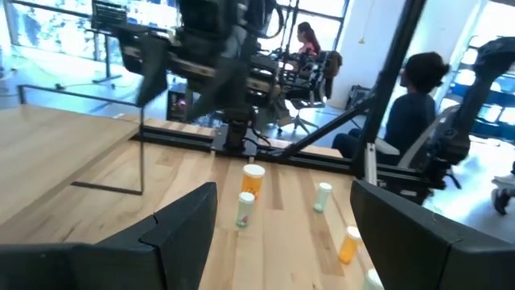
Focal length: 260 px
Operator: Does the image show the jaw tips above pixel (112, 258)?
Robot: Yes.
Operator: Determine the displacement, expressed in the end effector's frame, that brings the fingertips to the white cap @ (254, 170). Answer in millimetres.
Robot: Left 23 mm, then down 174 mm, then forward 397 mm.
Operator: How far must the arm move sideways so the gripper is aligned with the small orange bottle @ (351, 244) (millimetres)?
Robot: Right 140 mm.
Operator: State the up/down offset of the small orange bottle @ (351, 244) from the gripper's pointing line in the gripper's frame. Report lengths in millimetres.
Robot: Down 242 mm.
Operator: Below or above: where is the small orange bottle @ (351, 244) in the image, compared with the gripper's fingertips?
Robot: Below.
